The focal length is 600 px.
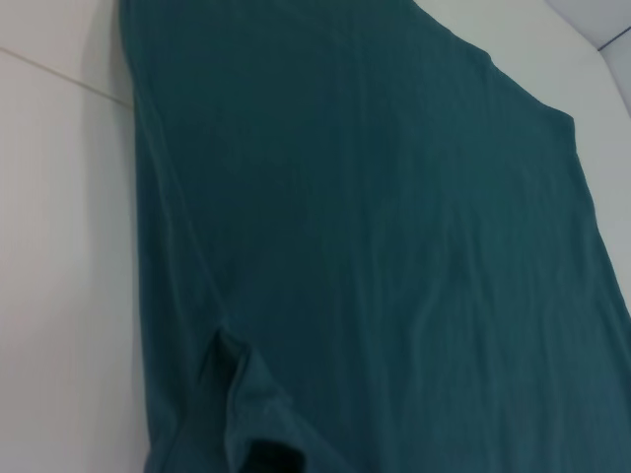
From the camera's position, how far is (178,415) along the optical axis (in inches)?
9.50

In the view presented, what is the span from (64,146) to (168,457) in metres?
0.142

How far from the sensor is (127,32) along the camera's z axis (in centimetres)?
32.5

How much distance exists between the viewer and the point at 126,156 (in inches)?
11.36

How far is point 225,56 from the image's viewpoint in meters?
0.370

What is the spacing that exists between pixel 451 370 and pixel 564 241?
0.868ft

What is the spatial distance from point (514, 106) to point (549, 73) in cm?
19.0

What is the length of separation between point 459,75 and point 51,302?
481mm

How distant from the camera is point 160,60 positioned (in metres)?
0.331

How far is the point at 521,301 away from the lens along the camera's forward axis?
0.469m

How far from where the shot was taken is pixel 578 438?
1.406ft

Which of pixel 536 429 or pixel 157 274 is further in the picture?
pixel 536 429

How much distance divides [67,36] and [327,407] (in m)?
0.224

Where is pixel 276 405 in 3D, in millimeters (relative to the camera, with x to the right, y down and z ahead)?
(-15, 75, 273)

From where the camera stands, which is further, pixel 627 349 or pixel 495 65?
pixel 495 65

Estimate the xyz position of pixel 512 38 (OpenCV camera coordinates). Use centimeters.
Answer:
(25.5, -25.5, 76.4)

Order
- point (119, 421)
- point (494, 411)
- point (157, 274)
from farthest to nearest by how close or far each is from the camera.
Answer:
point (494, 411), point (157, 274), point (119, 421)

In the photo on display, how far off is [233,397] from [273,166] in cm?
14.5

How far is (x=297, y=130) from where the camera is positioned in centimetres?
38.4

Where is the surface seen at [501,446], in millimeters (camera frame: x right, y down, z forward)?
(117, 126, 369)

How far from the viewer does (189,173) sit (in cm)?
30.7

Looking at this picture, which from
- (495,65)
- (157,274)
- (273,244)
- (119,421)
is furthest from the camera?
(495,65)

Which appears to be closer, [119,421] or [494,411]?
[119,421]
